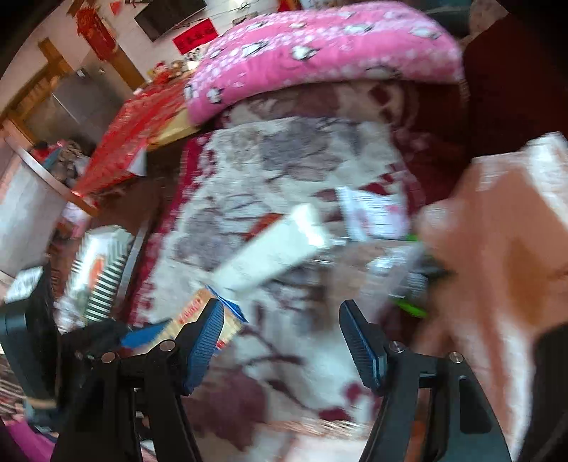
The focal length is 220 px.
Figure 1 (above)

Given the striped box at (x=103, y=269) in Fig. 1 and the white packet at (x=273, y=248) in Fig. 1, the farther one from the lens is the striped box.
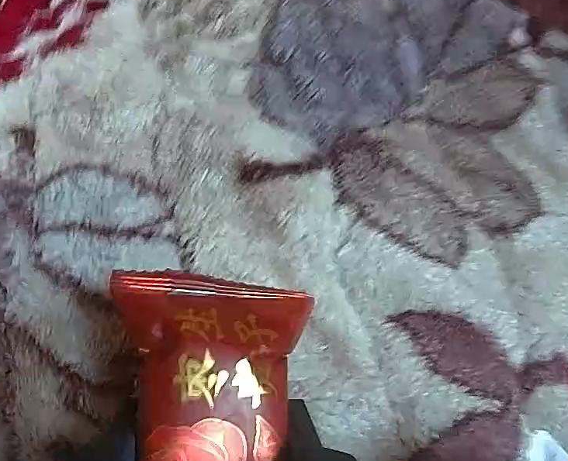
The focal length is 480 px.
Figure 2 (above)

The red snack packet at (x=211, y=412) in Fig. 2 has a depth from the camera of 10 cm.
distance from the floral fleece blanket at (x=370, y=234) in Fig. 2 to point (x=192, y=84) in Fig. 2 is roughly 9 cm
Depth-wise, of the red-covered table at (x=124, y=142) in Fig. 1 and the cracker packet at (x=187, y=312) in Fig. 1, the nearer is the cracker packet.
